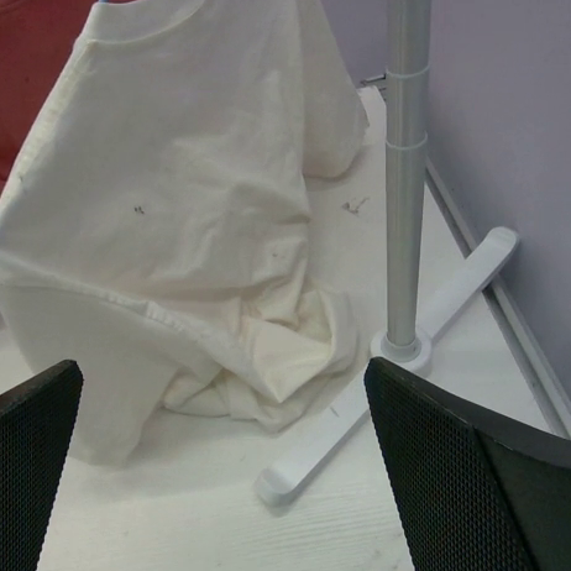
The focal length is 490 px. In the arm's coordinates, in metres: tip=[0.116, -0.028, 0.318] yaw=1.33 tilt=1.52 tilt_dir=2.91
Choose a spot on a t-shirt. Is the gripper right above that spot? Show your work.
T-shirt: pixel (182, 204)
Where the gripper would land: (314, 544)
Offset right in the image ~ -0.068 m
Offset up in the image ~ 0.221 m
Image right, in the arm's axes = (cos(yaw), sin(yaw)) = (cos(1.33), sin(1.33)) = (0.238, 0.971)
Image up, in the arm's axes = (-sin(yaw), cos(yaw)) = (-0.971, 0.238)
Move = offset right * image right + offset up * image up = -0.068 * (0.238, 0.971) + 0.221 * (-0.971, 0.238) = (-0.231, -0.013) m
New position = tip + move = (0.116, -0.028) + (-0.231, -0.013) = (-0.115, -0.041) m
Distance to move = sqrt((-0.231)**2 + (-0.013)**2) = 0.231 m
Lined up (within 0.02 m)? 0.231 >= 0.02, so no
